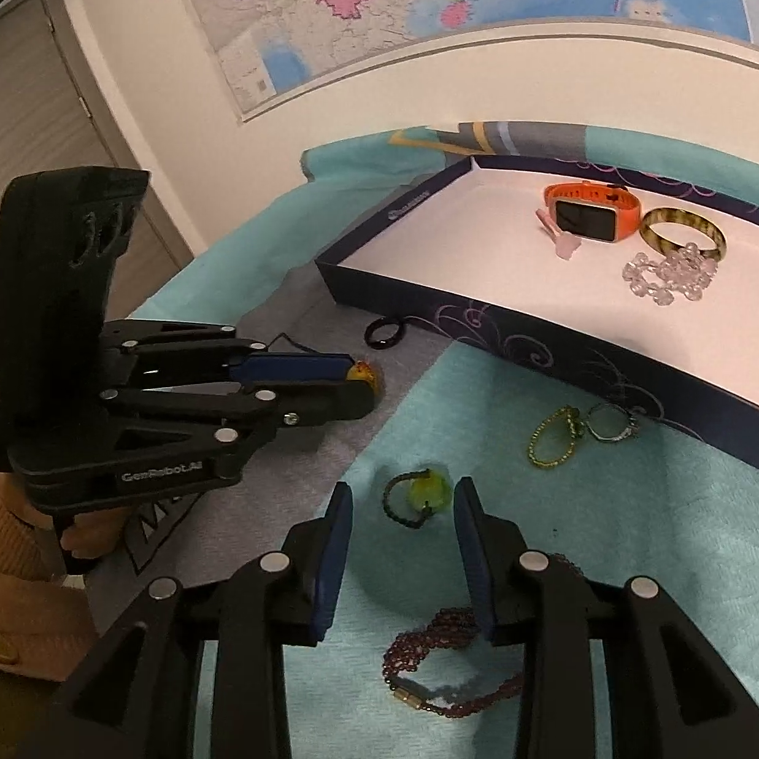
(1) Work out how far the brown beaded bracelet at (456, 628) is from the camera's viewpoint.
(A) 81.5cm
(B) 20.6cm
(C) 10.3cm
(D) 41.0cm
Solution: C
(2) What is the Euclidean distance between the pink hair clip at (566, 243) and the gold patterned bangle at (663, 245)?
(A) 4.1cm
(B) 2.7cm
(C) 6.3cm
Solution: C
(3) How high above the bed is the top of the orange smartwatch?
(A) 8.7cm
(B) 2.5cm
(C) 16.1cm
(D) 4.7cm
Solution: B
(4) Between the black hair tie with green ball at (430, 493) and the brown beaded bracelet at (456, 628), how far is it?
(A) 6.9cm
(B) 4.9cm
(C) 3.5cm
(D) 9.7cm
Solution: B
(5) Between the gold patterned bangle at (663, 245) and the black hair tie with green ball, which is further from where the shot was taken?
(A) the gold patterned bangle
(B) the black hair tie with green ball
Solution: A
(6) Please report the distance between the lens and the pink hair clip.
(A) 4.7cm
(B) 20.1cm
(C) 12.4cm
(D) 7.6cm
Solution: B
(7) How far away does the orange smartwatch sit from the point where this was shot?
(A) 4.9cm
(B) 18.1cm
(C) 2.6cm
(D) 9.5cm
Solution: B
